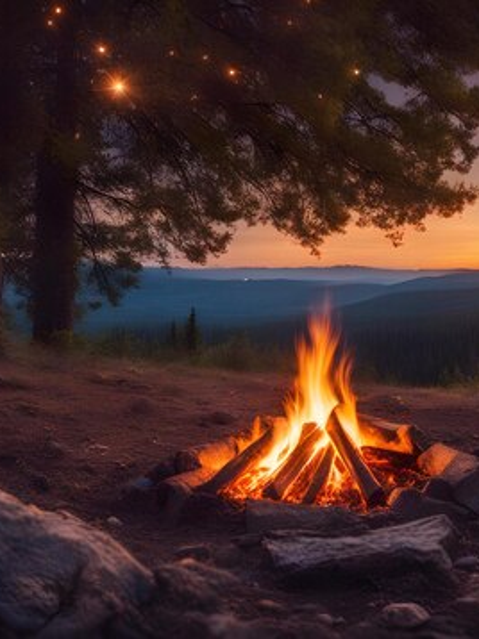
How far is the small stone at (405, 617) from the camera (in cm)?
432.0
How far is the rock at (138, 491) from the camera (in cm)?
633.6
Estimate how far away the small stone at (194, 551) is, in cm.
520.7
